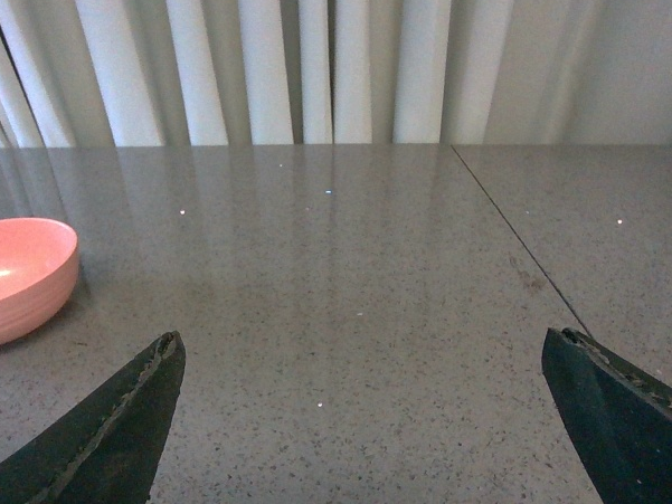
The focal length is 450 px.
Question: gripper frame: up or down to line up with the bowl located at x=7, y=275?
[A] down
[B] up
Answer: A

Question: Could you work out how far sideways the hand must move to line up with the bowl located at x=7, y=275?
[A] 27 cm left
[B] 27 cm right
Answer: A

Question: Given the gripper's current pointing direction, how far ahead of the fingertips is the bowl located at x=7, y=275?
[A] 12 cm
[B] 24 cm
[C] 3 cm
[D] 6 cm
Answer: B

